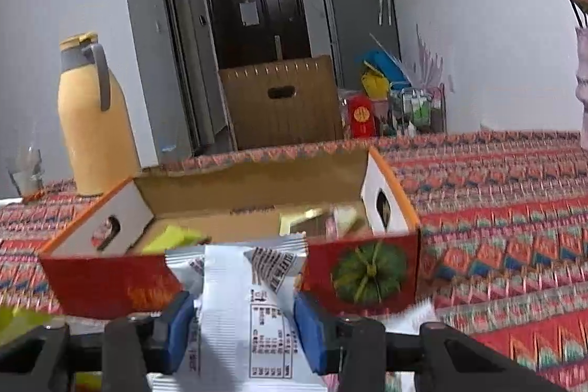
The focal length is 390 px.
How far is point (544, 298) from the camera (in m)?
0.247
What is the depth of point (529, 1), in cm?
81.4
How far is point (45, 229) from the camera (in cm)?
58.9
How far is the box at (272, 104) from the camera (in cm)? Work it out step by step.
Real size ≈ 37.6 cm
Edges: (228, 110), (337, 96)
Apparent size = √((337 - 228)² + (110 - 96)²) = 110 px
Depth = focal length × real size / apparent size = 390 × 37.6 / 110 = 133.3 cm
